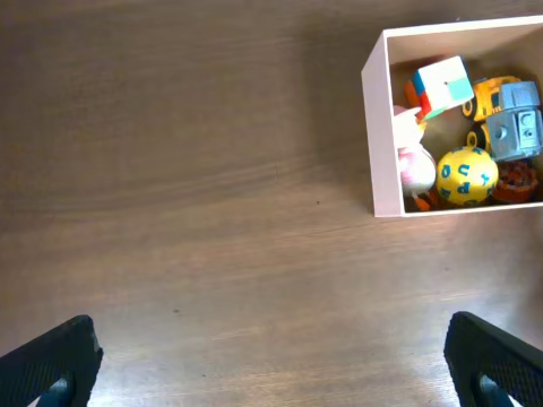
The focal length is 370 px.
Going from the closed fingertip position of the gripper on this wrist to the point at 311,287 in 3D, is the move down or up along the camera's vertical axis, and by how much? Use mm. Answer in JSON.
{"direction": "down", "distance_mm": 70}

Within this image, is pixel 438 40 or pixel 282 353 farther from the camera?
pixel 282 353

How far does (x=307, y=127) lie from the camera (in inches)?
18.24

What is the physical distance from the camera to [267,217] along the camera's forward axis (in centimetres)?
45.9

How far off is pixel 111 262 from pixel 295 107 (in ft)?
1.00

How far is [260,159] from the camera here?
46.3 centimetres

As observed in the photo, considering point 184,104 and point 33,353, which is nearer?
point 33,353

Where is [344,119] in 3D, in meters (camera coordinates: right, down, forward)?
(0.092, -0.106, 0.462)

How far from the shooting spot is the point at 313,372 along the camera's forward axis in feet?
1.47

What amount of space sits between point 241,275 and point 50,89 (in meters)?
0.35

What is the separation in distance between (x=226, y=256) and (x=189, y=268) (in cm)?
4.9

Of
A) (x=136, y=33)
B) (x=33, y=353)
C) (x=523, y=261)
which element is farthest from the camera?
(x=136, y=33)

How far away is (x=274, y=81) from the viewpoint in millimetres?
468

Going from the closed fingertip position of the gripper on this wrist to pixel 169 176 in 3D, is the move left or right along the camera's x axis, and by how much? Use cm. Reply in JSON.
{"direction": "left", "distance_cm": 13.0}

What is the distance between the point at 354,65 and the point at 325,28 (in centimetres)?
6.1

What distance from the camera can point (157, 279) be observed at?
460 millimetres

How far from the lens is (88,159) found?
472 millimetres

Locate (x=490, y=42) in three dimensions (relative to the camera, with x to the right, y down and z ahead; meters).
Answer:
(0.243, -0.179, 0.400)

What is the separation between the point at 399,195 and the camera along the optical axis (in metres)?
0.35

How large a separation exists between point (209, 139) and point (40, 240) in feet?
0.83

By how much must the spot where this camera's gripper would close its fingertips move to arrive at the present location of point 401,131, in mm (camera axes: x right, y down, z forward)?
(144, -114, 312)

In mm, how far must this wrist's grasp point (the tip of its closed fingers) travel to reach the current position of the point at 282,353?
386

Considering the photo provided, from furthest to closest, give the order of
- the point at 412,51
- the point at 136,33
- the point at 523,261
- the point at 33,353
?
the point at 136,33 → the point at 523,261 → the point at 412,51 → the point at 33,353

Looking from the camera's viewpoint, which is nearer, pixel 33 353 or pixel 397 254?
pixel 33 353

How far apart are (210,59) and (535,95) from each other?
0.38 m

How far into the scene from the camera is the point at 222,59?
47.2 centimetres

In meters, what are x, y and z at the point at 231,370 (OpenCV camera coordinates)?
(-0.049, 0.206, 0.451)
